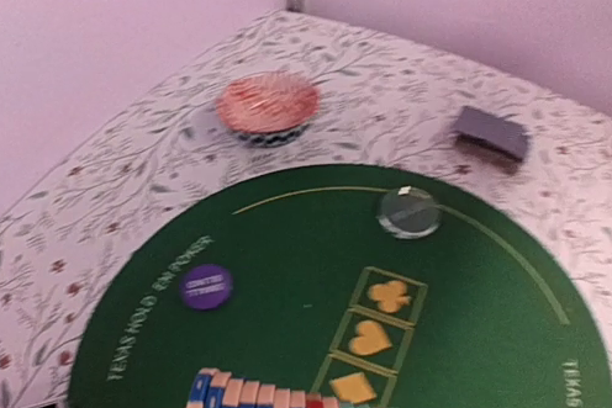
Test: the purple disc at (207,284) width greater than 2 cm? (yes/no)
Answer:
Yes.
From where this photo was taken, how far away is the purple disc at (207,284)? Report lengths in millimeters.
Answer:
368
